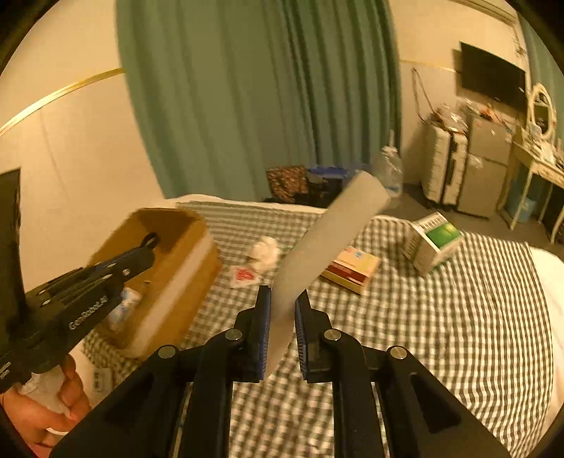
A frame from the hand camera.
Does the crumpled white bag at 264,252 appear deeper in the image than the long white foam tube at 327,253?

Yes

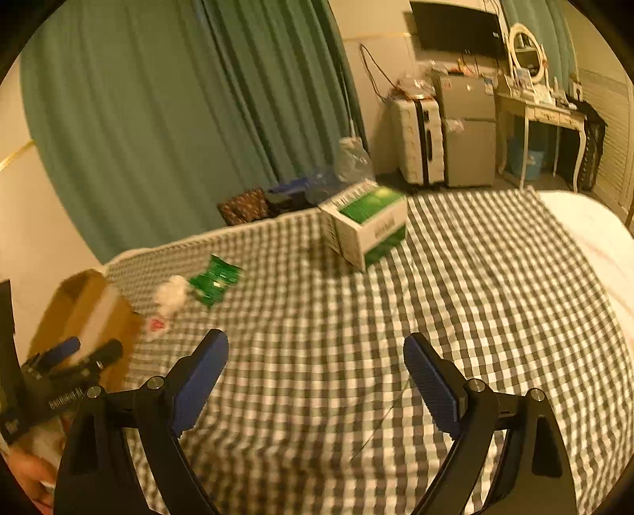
Does pixel 289,449 appear deeper in the image than the green-and-white carton at 367,224?

No

